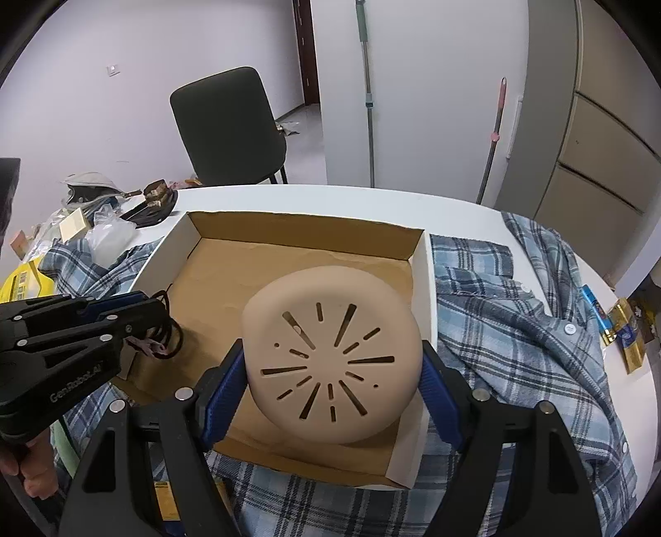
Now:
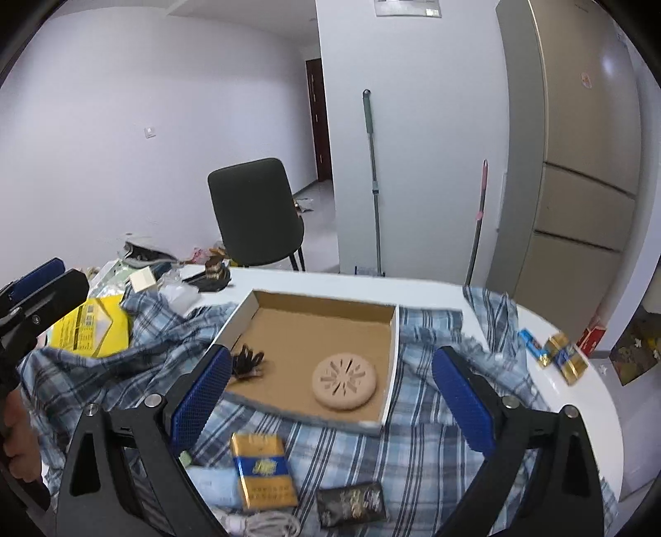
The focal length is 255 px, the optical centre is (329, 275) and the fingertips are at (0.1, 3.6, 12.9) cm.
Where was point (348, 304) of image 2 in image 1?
[336, 224]
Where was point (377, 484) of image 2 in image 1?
out of view
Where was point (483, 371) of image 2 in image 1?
[565, 355]
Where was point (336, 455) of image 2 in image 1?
[320, 511]
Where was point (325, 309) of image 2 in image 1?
[298, 234]
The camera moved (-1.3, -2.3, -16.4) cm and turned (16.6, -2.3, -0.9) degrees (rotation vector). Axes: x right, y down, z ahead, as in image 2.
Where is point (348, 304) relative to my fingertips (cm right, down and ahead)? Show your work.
Same point in image 1: (336, 224)
Lens distortion: small
Corrected for the turn = (336, 224) rotated by (-16.6, 2.3, 0.9) degrees = (346, 299)
Shift in y = 299 - 304 = -5 px, too small to triangulate
Depth ~ 37.7 cm
Right of the camera = (x - centre x) * depth / focal length = (348 - 329) * 37.7 / 255 = 2.8 cm
Down from the camera = (y - centre y) * depth / focal length = (304 - 275) * 37.7 / 255 = 4.3 cm
Offset = (right, down, depth) - fingertips = (2.8, 4.3, 37.7) - (0.1, 3.6, 12.9) = (2.7, 0.7, 24.8) cm
Would the fingertips close on that exact spot? no
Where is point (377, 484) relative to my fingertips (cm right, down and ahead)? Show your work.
Same point in image 1: out of view, so can't triangulate
Depth ~ 17.8 cm
Right of the camera ~ 4.6 cm
Down from the camera ~ 19.9 cm
Offset = (right, down, depth) - fingertips = (4.6, 19.9, 17.8) - (0.1, 3.6, 12.9) = (4.5, 16.3, 4.9) cm
Would the fingertips close on that exact spot? no
